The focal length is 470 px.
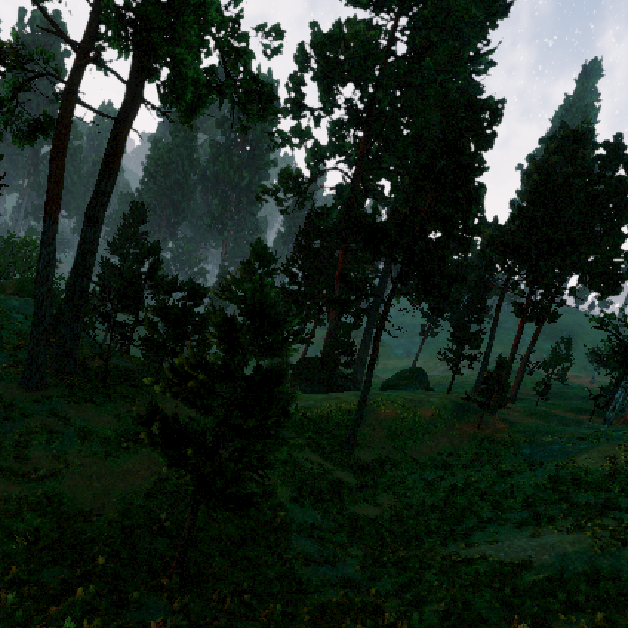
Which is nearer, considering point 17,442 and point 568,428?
point 17,442

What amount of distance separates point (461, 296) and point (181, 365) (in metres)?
66.5

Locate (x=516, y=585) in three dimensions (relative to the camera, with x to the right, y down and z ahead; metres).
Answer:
(5.80, 7.80, 12.44)

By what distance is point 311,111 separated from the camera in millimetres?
64641

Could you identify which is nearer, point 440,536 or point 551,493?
point 440,536

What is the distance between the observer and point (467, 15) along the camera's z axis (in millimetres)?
51330

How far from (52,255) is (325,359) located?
1329 inches

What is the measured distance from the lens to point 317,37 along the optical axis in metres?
48.3

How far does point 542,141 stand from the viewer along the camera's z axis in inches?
2548

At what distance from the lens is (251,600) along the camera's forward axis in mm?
12490

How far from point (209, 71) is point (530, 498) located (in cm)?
2610

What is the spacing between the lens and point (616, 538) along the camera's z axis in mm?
14208

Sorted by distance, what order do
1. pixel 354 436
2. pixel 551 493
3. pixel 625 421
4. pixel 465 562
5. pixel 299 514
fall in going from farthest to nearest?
pixel 625 421
pixel 354 436
pixel 551 493
pixel 299 514
pixel 465 562

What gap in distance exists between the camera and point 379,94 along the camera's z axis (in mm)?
50872

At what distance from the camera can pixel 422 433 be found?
3576 cm

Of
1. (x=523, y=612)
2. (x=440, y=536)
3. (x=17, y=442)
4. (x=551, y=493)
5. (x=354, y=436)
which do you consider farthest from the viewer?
(x=354, y=436)

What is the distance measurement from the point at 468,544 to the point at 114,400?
16.8m

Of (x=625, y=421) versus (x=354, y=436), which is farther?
(x=625, y=421)

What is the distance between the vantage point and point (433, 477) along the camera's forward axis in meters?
26.8

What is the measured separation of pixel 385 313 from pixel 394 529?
15.2 metres

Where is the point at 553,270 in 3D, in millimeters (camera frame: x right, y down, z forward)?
(32363, -5508, 63353)

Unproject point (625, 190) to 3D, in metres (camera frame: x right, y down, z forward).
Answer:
(32.93, -12.67, 50.14)
